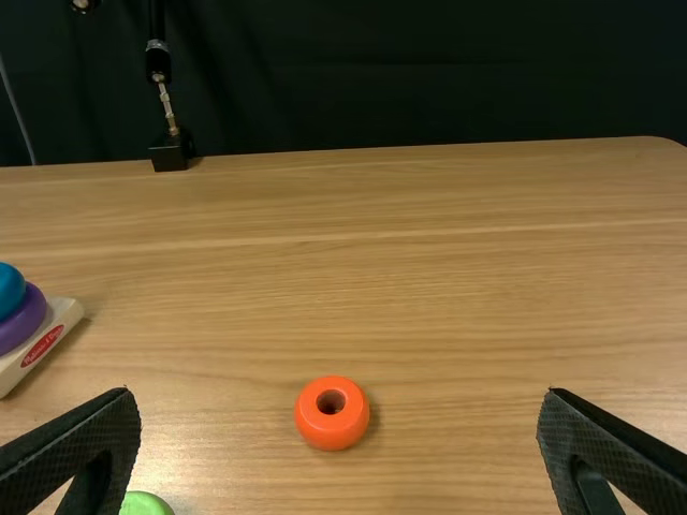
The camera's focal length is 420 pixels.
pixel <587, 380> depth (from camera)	27 cm
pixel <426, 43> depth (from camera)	61 cm
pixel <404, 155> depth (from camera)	58 cm
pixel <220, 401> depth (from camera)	27 cm
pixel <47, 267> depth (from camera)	40 cm
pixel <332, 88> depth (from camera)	66 cm
